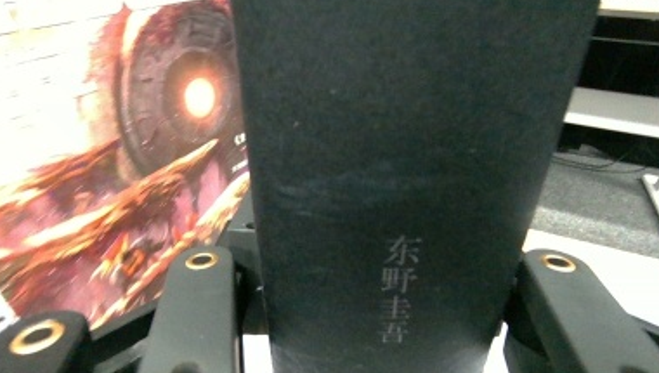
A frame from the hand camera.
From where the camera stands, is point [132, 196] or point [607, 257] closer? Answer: Point [132, 196].
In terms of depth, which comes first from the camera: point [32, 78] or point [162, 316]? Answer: Point [162, 316].
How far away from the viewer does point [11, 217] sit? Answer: 5.5 in.
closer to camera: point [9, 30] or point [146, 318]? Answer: Point [146, 318].
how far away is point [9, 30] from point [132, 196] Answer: 3.2 in.
